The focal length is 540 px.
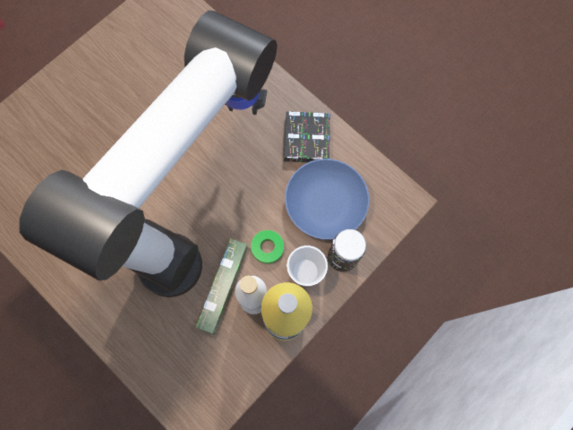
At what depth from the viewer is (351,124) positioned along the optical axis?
2140 millimetres

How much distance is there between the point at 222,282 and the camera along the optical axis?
1.136 m

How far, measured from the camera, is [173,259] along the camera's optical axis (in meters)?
1.011

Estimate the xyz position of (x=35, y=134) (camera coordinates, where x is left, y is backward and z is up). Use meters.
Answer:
(0.583, -1.259, 0.186)

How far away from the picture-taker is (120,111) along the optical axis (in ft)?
4.196

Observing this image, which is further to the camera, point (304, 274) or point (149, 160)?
point (304, 274)

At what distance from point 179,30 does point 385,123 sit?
104.1 centimetres

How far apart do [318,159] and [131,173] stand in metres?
0.595

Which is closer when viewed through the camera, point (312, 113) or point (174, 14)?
point (312, 113)

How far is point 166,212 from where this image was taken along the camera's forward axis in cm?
121.4

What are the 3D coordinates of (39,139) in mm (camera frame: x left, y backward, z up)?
(572, -1256, 175)

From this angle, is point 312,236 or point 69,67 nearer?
point 312,236

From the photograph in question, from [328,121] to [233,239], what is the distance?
0.353 meters

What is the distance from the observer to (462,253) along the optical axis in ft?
6.585

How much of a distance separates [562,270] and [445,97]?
0.799 m

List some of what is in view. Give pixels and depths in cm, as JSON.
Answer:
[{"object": "bottle", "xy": [286, 311], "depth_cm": 85.2}, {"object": "bowl", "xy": [326, 198], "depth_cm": 122.6}]

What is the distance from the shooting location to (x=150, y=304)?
1.159 metres

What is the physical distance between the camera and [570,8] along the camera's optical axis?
2.304 m
